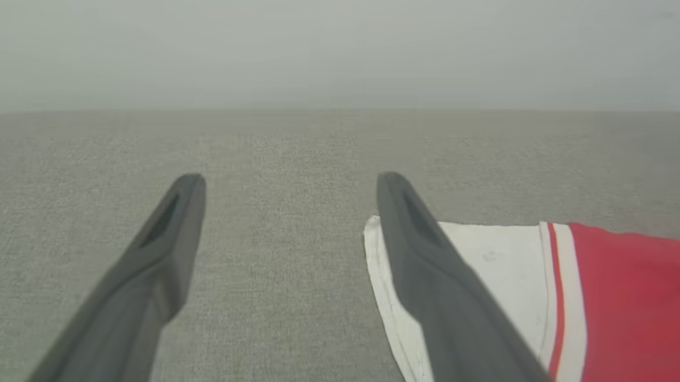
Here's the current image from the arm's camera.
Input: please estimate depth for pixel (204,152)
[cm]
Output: About 35.3 cm from the camera.
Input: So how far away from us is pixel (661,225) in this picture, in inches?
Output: Pixel (661,225) sits about 13.2 in away.
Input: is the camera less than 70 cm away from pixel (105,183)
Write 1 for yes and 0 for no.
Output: 1
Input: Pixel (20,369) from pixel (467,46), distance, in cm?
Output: Somewhere around 57.3 cm.
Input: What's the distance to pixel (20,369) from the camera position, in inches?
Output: That's 8.1 in.
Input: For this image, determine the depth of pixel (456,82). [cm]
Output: Roughly 61.6 cm from the viewpoint.
